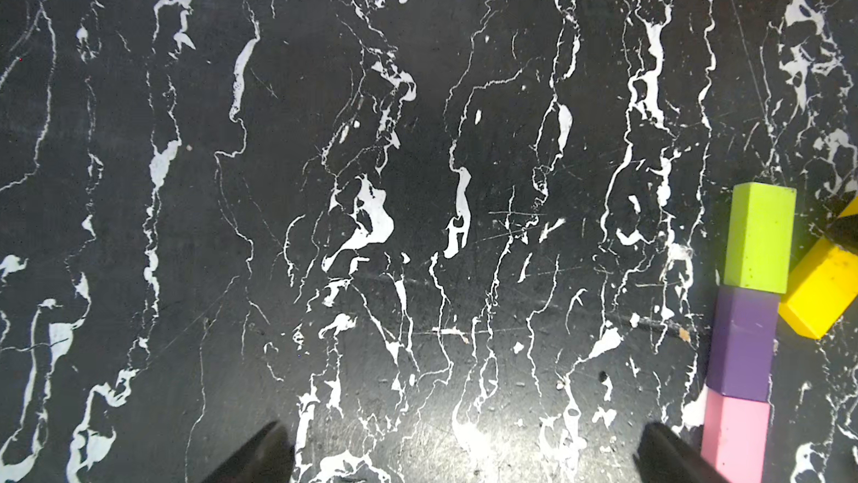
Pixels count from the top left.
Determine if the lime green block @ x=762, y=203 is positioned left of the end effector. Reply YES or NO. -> NO
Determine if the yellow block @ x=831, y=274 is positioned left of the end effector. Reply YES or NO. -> NO
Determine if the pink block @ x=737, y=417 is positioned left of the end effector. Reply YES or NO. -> NO
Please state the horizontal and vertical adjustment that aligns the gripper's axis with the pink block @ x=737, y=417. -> Move 15.7 cm right and 10.0 cm down.
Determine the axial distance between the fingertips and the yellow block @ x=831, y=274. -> Approx. 12.6 cm.
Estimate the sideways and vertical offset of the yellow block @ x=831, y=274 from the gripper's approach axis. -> Shift 21.8 cm right and 3.1 cm down.
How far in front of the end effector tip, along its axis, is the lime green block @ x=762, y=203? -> Still 14.4 cm.
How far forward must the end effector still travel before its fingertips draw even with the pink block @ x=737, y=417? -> Around 8.6 cm forward.
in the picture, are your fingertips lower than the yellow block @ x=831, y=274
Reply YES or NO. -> YES.
